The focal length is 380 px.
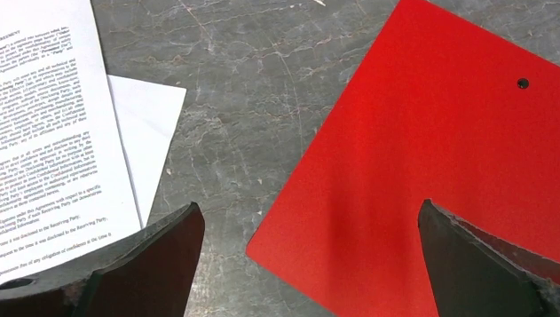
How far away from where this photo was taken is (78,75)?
13.34 inches

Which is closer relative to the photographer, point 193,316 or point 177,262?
point 177,262

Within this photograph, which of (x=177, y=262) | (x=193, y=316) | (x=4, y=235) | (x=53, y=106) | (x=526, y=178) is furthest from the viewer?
(x=53, y=106)

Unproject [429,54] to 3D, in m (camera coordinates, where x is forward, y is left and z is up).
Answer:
(0.277, -0.111, 0.077)

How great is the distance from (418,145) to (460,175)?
0.117 feet

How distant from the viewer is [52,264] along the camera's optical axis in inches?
11.84

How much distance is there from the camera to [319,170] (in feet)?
0.918

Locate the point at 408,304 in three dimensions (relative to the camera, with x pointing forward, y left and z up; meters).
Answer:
(0.251, -0.088, -0.099)

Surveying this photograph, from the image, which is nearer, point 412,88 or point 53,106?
point 412,88

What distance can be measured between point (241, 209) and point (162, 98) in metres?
0.114

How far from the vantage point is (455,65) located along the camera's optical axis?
27.2cm

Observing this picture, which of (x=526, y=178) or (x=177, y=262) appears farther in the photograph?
(x=526, y=178)

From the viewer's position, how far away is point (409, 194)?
0.264 meters

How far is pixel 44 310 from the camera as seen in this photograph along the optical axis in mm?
66

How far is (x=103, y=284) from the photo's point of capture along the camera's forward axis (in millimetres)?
82

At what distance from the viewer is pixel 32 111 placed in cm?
33.6

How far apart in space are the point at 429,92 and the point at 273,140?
0.122m

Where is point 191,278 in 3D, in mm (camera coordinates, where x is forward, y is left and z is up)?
(138, 31, -43)

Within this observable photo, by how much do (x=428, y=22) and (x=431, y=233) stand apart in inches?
8.15

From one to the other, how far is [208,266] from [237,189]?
6.0cm

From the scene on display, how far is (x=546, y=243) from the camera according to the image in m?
0.239

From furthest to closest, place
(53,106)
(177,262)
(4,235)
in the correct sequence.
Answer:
1. (53,106)
2. (4,235)
3. (177,262)

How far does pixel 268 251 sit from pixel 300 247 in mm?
23
